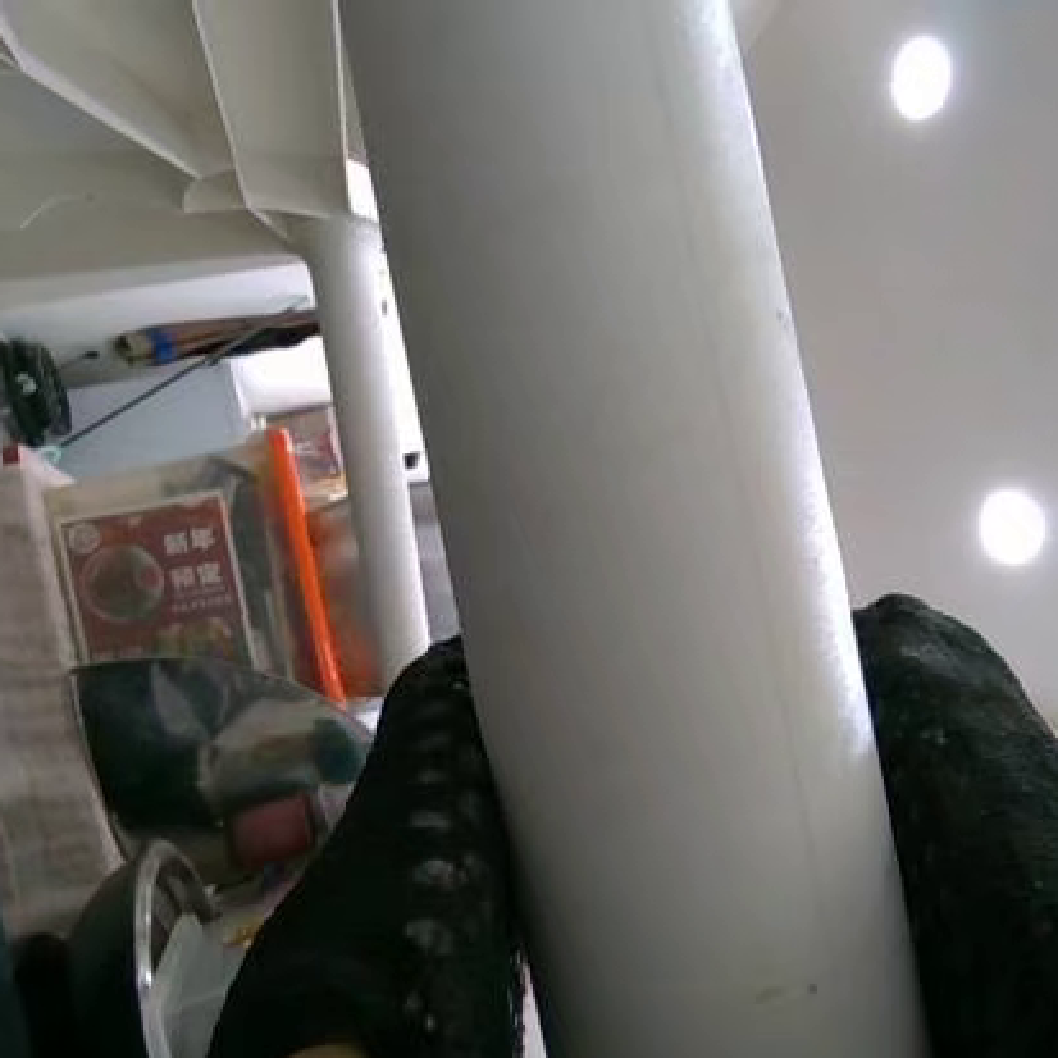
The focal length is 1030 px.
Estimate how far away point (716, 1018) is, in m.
0.067
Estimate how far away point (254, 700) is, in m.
1.088
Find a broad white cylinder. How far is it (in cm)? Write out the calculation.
Pixel: (646, 562)
Opposite edges: (466, 648), (840, 574)
Size in pixels = sqrt((840 - 466)^2 + (648 - 574)^2) = 381 px
Actual size ≈ 2.7 cm
Distance = focal length * actual size / size in pixels = 1030 * 2.7 / 381 = 7.3 cm
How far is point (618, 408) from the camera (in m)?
0.067
